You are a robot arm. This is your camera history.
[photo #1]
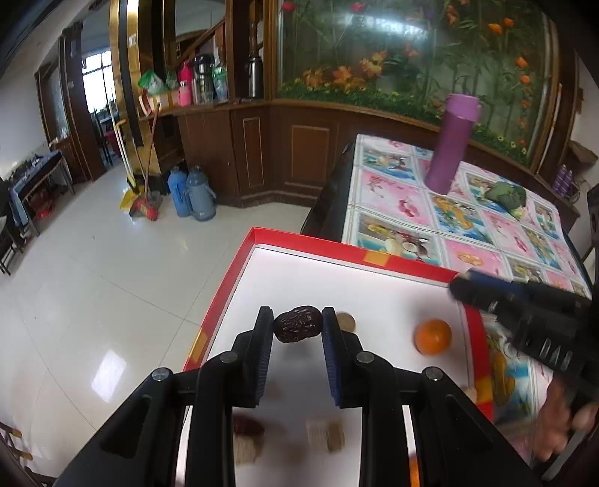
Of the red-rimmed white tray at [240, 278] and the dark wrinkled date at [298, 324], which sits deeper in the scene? red-rimmed white tray
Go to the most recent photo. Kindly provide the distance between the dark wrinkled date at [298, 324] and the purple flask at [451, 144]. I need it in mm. 436
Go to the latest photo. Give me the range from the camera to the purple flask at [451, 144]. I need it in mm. 330
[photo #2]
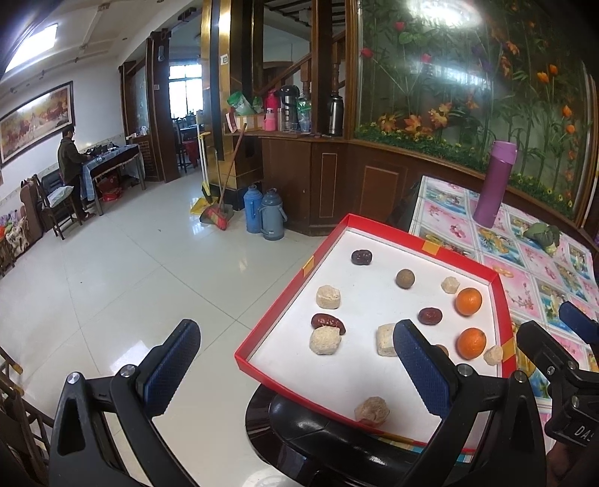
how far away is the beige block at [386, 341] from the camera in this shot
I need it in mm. 180
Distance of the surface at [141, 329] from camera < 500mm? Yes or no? No.
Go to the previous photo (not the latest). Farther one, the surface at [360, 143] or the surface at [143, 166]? surface at [143, 166]
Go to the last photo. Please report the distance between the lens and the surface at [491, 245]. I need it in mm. 363
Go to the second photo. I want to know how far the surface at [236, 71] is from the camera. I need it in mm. 1444
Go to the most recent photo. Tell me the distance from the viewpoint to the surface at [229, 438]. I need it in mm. 659
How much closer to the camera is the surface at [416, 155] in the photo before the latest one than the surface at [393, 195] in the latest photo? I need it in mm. 878
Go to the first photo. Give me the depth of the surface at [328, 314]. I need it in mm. 114
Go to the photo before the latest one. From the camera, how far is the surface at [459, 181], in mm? 452
